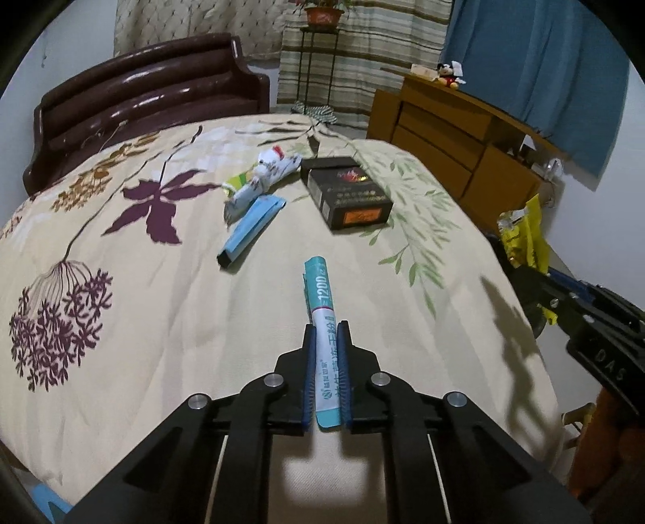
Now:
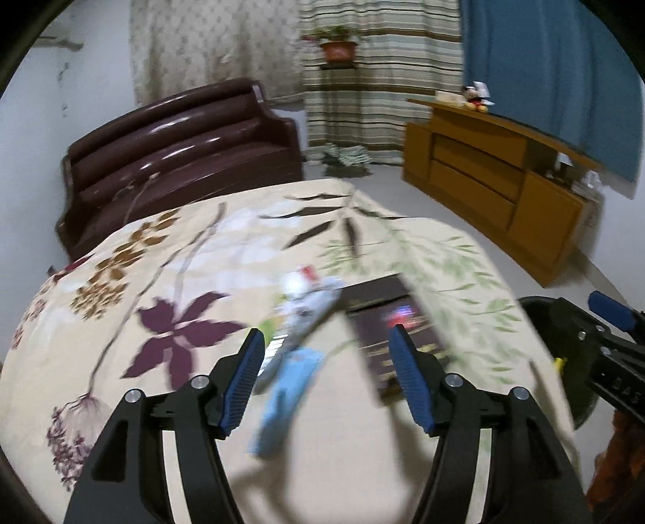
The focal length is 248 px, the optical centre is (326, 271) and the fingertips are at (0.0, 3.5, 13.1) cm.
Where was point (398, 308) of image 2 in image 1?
[352, 171]
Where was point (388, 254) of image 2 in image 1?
[345, 152]
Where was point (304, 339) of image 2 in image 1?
[270, 189]
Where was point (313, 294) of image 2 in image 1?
[280, 160]
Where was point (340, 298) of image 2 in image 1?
[303, 165]
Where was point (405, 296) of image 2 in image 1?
[357, 166]
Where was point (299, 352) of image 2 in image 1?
[266, 196]
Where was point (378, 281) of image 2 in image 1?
[335, 158]
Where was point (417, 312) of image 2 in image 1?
[366, 175]
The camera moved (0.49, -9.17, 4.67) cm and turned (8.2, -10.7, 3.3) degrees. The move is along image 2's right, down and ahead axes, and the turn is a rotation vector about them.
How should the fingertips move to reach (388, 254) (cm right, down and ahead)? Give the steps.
Match in image 1: (345, 152)
Lens distortion: too large to triangulate
Estimated depth ≈ 25.4 cm
Right of the camera ≈ 6.5 cm
Down from the camera ≈ -1.8 cm
From the fingertips = (right, down, depth) - fingertips = (6.5, -1.8, 25.4) - (0.0, 3.5, 13.1) = (6.5, -5.3, 12.3) cm
If I closed now, would that point be between the fingertips? no
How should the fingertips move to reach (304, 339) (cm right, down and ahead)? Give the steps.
Match in image 1: (270, 189)
Lens distortion: small
With the camera's turn undone = (270, 189) rotated by (-8.2, 10.7, -3.3) degrees = (315, 230)
Shift in y = 230 - 339 = -109 px
Pixels from centre = 230 - 271 = -41 px
Depth = (focal length * move down - pixels from centre * move ahead) / shift = (248 * (-9.17) - (-41) * 4.67) / (-109) = (-2274.16 - (-191.47)) / (-109) = -2082.69 / (-109) = 19.1 cm
Right of the camera ≈ -1.8 cm
Down from the camera ≈ 5.4 cm
From the fingertips = (right, down, depth) - fingertips = (-1.8, 5.4, 19.1) - (0.0, 3.5, 13.1) = (-1.8, 1.9, 6.0) cm
If I closed now, would that point be between the fingertips? no
